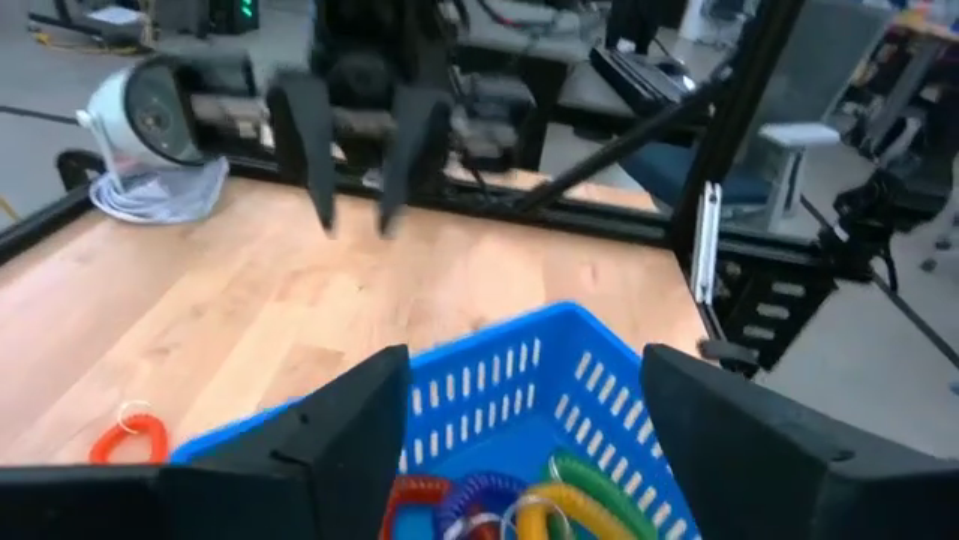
**Question:** How far is the fingertip position from the blue tray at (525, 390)?
a: 150 millimeters
b: 500 millimeters
c: 274 millimeters
d: 912 millimeters
**Answer:** c

